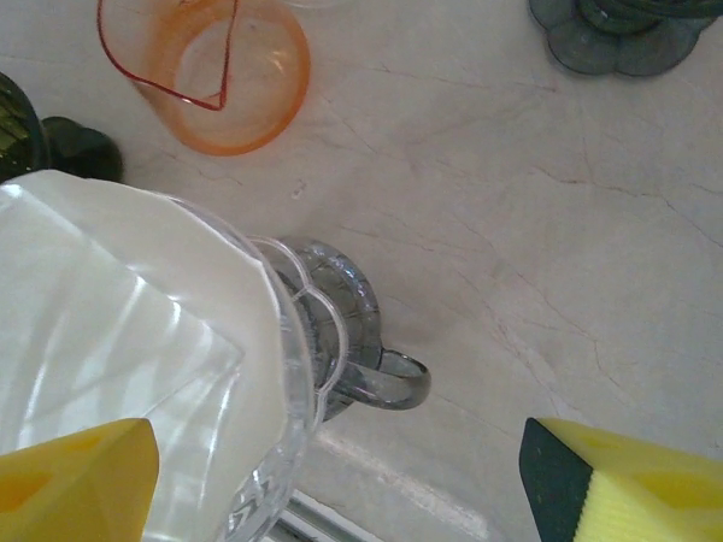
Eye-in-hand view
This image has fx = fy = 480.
- Seen from in front of a backlit sign showing this photo, does the orange pitcher appear to the left or right of the grey dripper? Return JSON.
- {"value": "left"}
- Of the orange pitcher and the coffee filter, is the coffee filter the one that isn't nearer the camera? Return JSON.
- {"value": "no"}
- Which side edge of the image does the orange pitcher fail to be nearer to than the grey dripper, right or left? Return JSON.
- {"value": "right"}
- If the camera pans right, does the coffee filter leave the frame earlier or later than whatever is at the centre right now? Return JSON.
- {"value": "earlier"}
- Should the camera pan left to bring the coffee filter to the centre of the shot? Return JSON.
- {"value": "yes"}
- Dragging both straight at the camera, does the orange pitcher reach it after the coffee filter? Return JSON.
- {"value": "yes"}
